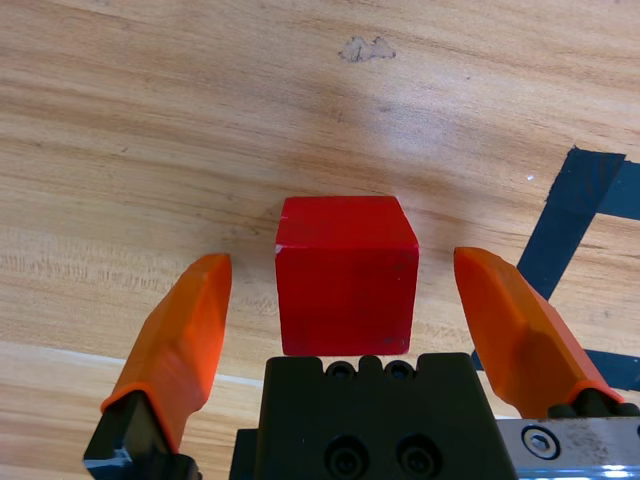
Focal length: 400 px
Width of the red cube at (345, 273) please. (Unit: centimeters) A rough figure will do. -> 4 cm wide.
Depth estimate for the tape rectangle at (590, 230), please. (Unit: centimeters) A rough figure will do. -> Close to 15 cm.
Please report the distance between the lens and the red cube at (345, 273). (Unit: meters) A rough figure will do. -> That's 0.11 m.
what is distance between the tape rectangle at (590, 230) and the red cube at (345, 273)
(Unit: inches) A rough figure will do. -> Estimated: 4 in.
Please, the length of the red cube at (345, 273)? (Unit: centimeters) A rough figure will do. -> 5 cm end to end.
